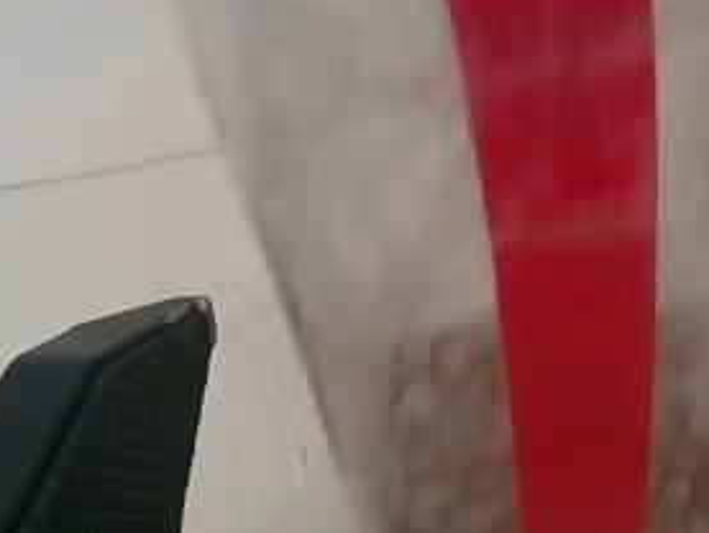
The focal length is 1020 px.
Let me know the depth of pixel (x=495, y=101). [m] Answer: 0.071 metres
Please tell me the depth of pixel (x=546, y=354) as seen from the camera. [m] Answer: 0.081 metres
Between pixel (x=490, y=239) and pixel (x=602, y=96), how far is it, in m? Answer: 0.016 metres
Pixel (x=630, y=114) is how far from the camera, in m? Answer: 0.072 metres
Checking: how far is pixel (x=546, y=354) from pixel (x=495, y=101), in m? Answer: 0.022 metres
